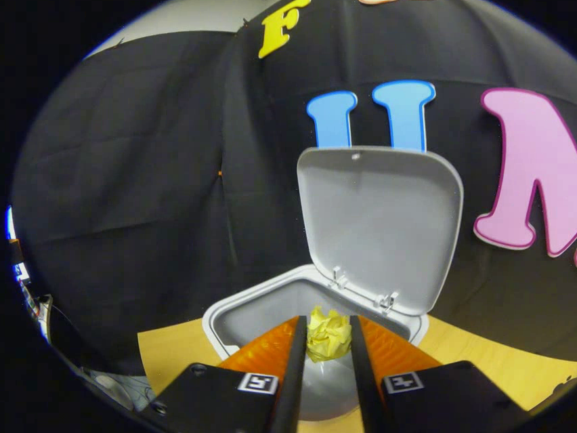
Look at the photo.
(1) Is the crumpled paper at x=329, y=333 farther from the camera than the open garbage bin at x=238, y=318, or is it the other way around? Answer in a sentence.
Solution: Checking the crumpled paper at x=329, y=333 against the open garbage bin at x=238, y=318, the farther from the camera turns out to be the open garbage bin.
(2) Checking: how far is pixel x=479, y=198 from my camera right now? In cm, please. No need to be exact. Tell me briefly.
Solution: From the lens, pixel x=479, y=198 is about 24 centimeters away.
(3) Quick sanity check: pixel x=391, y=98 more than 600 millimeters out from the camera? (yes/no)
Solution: No
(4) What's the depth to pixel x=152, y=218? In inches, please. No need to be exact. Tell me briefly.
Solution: The range from the camera to pixel x=152, y=218 is 32 inches.
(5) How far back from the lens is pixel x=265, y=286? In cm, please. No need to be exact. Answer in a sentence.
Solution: Seen from the camera, pixel x=265, y=286 lies at a depth of 27 centimeters.
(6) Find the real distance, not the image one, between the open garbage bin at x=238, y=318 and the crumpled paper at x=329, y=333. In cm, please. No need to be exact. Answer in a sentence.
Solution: The crumpled paper at x=329, y=333 lies at a distance from the open garbage bin at x=238, y=318 of about 18 centimeters.
